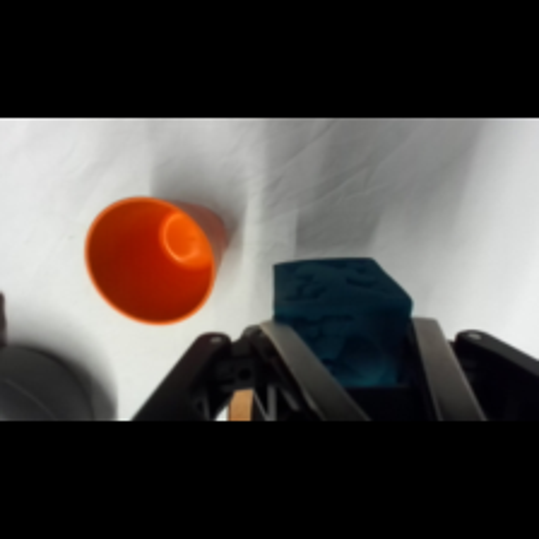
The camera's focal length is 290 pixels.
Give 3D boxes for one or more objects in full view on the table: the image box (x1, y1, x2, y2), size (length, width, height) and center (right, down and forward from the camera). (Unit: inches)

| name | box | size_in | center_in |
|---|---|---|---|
| orange cup | [87, 197, 226, 325] | [3.1, 2.9, 3.2] | [-2.7, -0.5, 8.2] |

